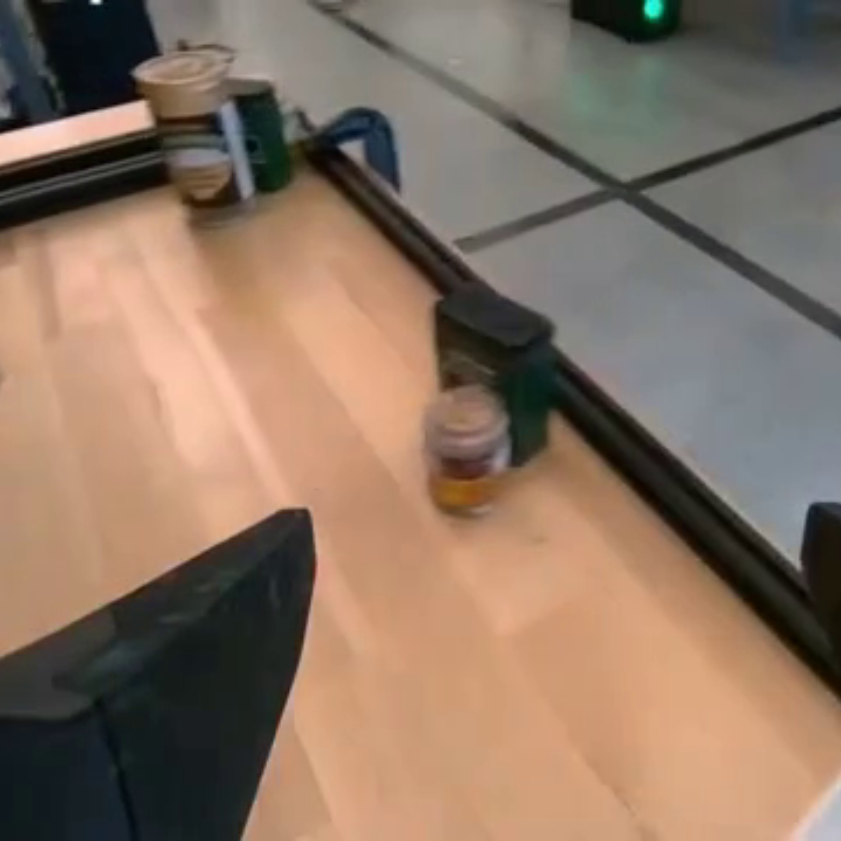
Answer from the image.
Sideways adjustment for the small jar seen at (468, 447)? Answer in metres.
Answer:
0.016 m to the left
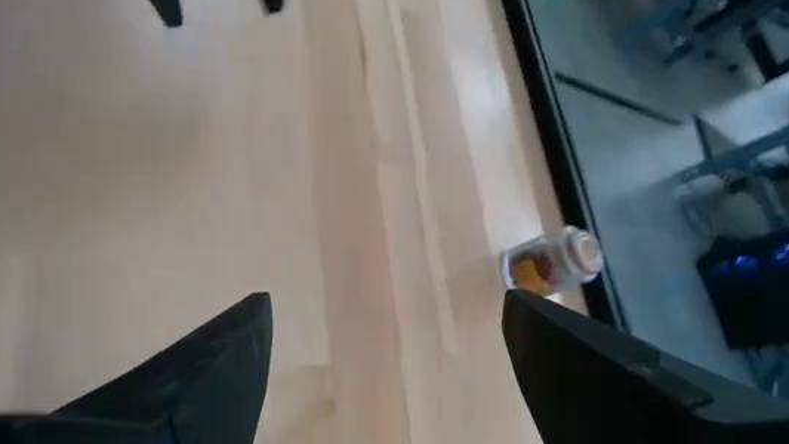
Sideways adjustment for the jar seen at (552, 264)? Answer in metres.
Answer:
0.133 m to the right
